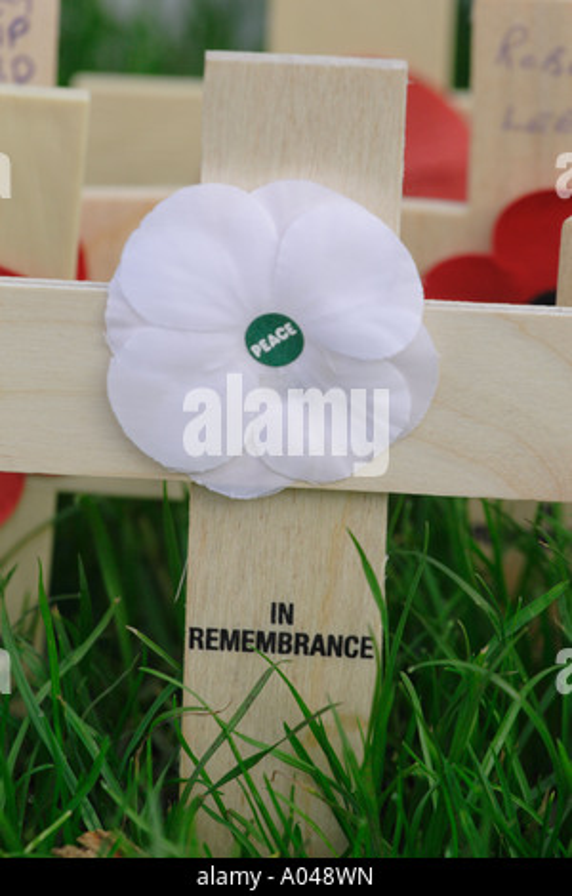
Question: depth of the red poppy at (435, 145)
A rough figure will do.
Answer: Approx. 37 centimeters.

Question: What's the camera's distance to the white poppy at (267, 338)? A rough figure will do.
Answer: Approx. 25 centimeters.

Question: Which is further into the scene, the spot at pixel (378, 279) or the poppy petal at (471, 281)?
Answer: The poppy petal at (471, 281).

Question: The pale wooden stake at (294, 529) closer than 60 centimeters to the lens?
Answer: Yes.

Question: Can you tell how far the spot at pixel (193, 689) is from the camera? A rough figure will do.
Answer: Approx. 26 centimeters.

